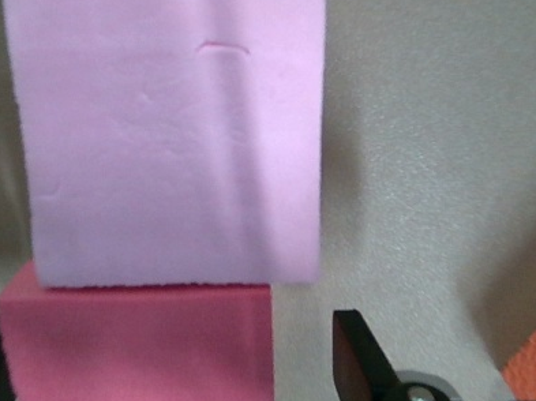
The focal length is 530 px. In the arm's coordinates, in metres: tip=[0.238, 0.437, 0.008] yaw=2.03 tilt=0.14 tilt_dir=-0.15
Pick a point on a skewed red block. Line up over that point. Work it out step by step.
Skewed red block: pixel (162, 368)
Spot straight below the gripper: (178, 318)
Offset right in the image ≈ 0.003 m
Offset up in the image ≈ 0.018 m, after correcting for the viewing angle (in raw pixels, the point is below the landing spot)
Image right, in the arm's axes = (cos(yaw), sin(yaw)) = (cos(2.03), sin(2.03)) = (-0.443, 0.896)
Image up, in the arm's axes = (-sin(yaw), cos(yaw)) = (-0.896, -0.443)
Move = offset right · image right + offset up · image up = 0.003 · (-0.443, 0.896) + 0.018 · (-0.896, -0.443) = (-0.017, -0.005) m
New position = tip + move = (0.238, 0.437) + (-0.017, -0.005) = (0.221, 0.432) m
Distance to move = √((-0.017)² + (-0.005)²) = 0.018 m
Lined up already (within 0.02 m)? 0.018 < 0.02, so yes
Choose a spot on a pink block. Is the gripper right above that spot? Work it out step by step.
Pink block: pixel (169, 90)
Spot straight below the gripper: (178, 318)
Offset right in the image ≈ 0.008 m
Offset up in the image ≈ 0.079 m
Image right, in the arm's axes = (cos(yaw), sin(yaw)) = (cos(2.03), sin(2.03)) = (-0.443, 0.896)
Image up, in the arm's axes = (-sin(yaw), cos(yaw)) = (-0.896, -0.443)
Move = offset right · image right + offset up · image up = 0.008 · (-0.443, 0.896) + 0.079 · (-0.896, -0.443) = (-0.074, -0.028) m
New position = tip + move = (0.238, 0.437) + (-0.074, -0.028) = (0.164, 0.409) m
Distance to move = √((-0.074)² + (-0.028)²) = 0.079 m
Lined up (within 0.02 m)? 0.079 ≥ 0.02, so no
